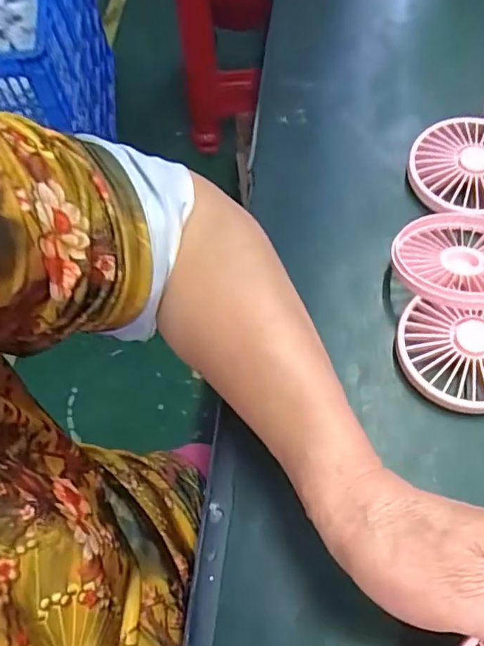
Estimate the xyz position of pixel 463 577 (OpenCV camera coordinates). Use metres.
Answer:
(0.073, 0.084, 0.146)

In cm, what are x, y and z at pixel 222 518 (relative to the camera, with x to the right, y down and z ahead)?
(-1.0, 11.0, 26.7)

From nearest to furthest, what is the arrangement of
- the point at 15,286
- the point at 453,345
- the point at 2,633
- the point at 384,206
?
the point at 2,633, the point at 15,286, the point at 453,345, the point at 384,206

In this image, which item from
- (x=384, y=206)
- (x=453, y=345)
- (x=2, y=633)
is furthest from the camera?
(x=384, y=206)

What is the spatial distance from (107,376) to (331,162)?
0.822 metres

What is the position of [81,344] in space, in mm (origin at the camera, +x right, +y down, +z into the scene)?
(-314, 66, 1114)

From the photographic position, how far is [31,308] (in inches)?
9.09

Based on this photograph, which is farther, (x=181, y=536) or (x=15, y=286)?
(x=181, y=536)

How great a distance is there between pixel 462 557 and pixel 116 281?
19.1cm

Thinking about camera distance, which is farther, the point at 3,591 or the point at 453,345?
the point at 453,345

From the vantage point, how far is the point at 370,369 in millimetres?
305

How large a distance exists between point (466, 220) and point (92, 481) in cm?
29.1

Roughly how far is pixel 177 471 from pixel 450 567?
1.115 feet

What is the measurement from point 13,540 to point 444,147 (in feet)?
1.184

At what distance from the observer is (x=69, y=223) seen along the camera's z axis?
0.235 metres

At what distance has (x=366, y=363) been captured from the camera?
0.307m

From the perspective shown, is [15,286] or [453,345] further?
[453,345]

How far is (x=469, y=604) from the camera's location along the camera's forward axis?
0.141 meters

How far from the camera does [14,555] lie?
20.3 cm

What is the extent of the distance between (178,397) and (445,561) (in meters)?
0.976

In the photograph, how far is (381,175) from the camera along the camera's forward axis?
15.39 inches

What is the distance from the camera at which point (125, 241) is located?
25.9 centimetres

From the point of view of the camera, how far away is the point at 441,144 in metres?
0.383
